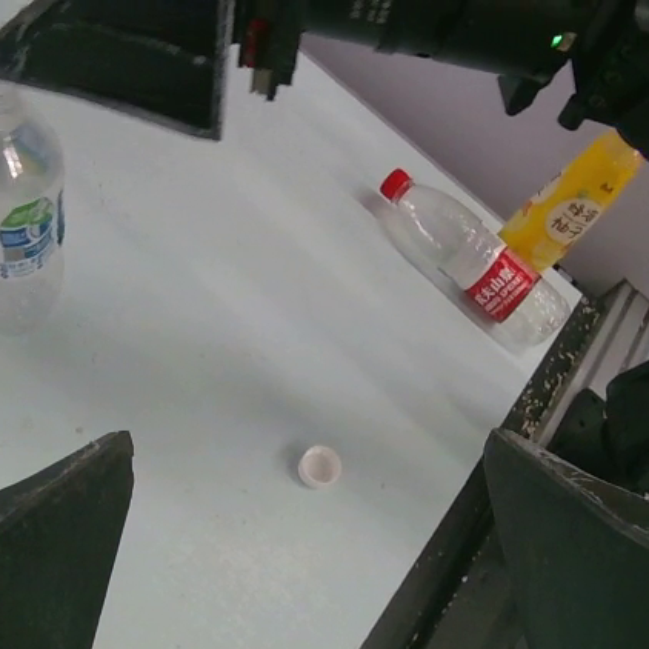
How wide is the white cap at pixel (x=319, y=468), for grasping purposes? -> Somewhere near 1.4 inches.
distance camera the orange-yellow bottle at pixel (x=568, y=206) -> The depth is 22.5 inches.
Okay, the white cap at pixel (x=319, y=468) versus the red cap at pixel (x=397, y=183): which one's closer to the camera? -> The white cap.
